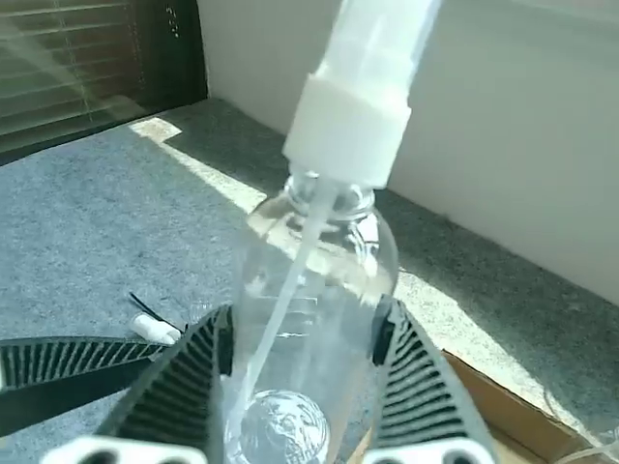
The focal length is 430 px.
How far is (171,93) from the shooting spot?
2.263 feet

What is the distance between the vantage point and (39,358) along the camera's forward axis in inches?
5.79

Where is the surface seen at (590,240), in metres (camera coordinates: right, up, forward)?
(0.255, -0.007, 0.413)

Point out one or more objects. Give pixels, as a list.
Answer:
- capped bottle (319, 241)

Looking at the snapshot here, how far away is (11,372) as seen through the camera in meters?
0.139

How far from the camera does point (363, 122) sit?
0.086 m

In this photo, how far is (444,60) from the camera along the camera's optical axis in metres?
0.428

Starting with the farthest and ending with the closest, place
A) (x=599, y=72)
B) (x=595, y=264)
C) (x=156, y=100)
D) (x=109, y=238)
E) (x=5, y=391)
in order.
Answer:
(x=156, y=100)
(x=109, y=238)
(x=595, y=264)
(x=599, y=72)
(x=5, y=391)

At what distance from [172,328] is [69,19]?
1.448ft

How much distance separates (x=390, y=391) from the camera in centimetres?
9.6

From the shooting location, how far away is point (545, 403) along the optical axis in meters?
0.343

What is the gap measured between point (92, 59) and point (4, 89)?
0.115 metres

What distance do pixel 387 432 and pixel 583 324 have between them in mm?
394

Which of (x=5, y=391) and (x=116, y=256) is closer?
(x=5, y=391)

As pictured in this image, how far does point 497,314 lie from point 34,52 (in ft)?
2.021

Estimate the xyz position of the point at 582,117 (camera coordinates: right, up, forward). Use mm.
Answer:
(221, 97, 369)

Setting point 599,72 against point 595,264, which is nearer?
point 599,72

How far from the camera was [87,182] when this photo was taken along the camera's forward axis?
0.532 meters
